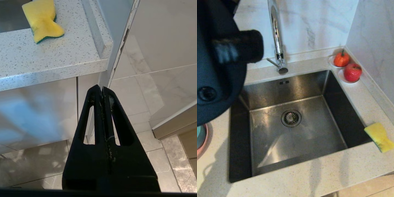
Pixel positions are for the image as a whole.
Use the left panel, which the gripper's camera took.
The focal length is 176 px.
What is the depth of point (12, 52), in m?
0.304
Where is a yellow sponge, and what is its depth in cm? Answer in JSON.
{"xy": [42, 19], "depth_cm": 31.2}
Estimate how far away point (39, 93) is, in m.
0.399
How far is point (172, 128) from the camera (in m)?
0.856
